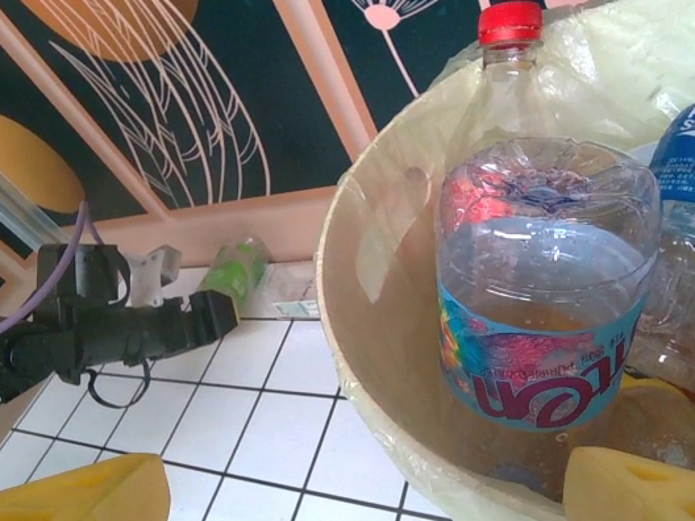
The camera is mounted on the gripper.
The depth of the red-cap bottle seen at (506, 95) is 28.3 centimetres.
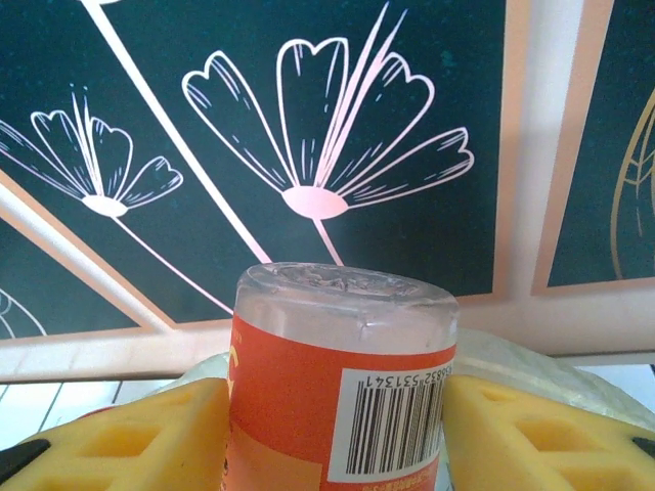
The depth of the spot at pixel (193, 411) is 7.3 centimetres.
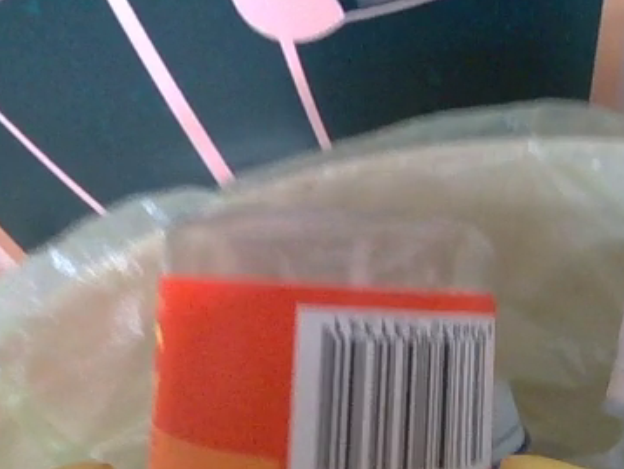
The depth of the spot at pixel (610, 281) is 15.9 centimetres.
